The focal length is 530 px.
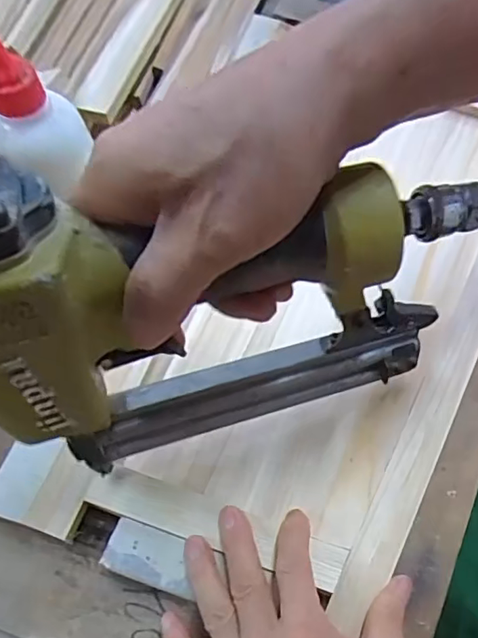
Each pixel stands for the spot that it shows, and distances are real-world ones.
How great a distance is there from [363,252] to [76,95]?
31.3 cm

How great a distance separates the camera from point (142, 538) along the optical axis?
11.91 inches

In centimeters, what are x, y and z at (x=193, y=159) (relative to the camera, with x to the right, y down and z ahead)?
(-1.1, -4.7, 20.4)

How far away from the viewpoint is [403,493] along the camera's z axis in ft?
0.976

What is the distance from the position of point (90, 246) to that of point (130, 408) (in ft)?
0.324

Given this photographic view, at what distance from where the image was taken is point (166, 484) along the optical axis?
1.049ft

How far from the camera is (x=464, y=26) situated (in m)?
0.214

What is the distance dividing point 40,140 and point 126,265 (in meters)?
0.189

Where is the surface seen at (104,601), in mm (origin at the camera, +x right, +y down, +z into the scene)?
(-79, 166, 297)

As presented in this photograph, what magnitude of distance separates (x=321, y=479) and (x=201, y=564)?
0.297 ft

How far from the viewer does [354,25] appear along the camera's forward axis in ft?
0.667

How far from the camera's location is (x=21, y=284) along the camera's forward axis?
20.0cm

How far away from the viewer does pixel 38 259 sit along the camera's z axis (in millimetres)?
206

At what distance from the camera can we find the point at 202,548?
286mm

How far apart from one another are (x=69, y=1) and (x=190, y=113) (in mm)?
353

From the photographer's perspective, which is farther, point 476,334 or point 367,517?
point 476,334

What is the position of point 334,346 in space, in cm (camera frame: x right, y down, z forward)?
(5.5, 1.8, 30.6)

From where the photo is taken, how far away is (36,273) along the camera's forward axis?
20.1cm

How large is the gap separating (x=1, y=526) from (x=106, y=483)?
0.073m

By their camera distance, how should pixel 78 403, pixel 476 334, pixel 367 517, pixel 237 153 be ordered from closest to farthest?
1. pixel 237 153
2. pixel 78 403
3. pixel 367 517
4. pixel 476 334

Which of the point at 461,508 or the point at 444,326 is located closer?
the point at 461,508

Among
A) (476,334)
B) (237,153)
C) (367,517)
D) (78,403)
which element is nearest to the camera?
(237,153)
